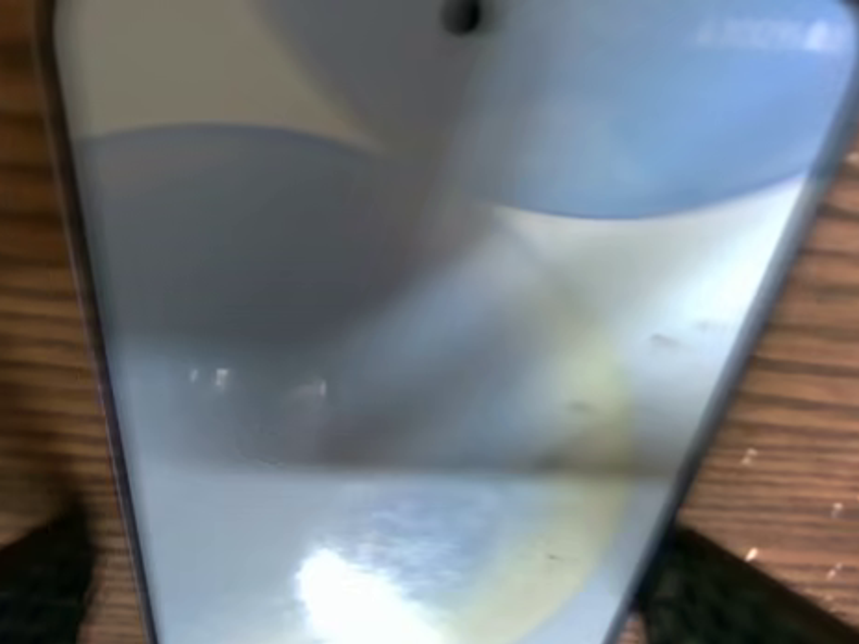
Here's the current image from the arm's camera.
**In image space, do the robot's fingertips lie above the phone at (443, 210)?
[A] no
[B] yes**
A

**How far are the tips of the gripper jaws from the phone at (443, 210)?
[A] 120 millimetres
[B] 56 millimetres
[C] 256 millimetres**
B

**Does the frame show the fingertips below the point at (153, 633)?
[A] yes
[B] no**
B

